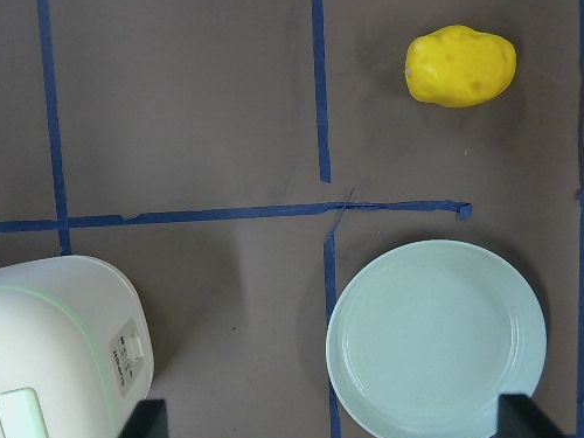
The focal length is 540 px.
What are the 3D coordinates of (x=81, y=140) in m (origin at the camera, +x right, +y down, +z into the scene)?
(-0.192, -0.071, 0.493)

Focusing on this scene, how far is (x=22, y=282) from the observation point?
0.37 m

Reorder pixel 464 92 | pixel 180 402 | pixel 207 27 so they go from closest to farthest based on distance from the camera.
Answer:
1. pixel 464 92
2. pixel 207 27
3. pixel 180 402

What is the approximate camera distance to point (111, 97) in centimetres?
48.8

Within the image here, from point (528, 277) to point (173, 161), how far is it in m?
0.35

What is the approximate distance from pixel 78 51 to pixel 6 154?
0.378 feet

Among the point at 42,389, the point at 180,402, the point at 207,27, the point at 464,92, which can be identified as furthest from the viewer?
the point at 180,402

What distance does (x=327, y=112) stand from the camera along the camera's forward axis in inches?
19.31

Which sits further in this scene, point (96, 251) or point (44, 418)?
point (96, 251)

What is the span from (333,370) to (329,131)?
219mm

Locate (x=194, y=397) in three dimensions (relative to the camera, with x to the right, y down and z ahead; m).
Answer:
(-0.094, 0.172, 0.524)

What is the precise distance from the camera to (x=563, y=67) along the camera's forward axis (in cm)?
48.5

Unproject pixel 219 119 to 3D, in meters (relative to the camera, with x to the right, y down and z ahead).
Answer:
(-0.066, -0.090, 0.491)

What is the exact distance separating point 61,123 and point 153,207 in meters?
0.11

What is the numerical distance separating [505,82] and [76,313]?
1.223 ft

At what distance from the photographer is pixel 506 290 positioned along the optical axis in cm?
49.9

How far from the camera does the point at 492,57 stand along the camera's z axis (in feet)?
1.42

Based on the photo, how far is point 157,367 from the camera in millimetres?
520

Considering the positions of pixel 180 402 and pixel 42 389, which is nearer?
pixel 42 389

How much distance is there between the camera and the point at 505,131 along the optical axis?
0.49m

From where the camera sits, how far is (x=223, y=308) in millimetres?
513

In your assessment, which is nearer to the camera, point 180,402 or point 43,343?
point 43,343

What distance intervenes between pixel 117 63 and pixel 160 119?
0.06 metres
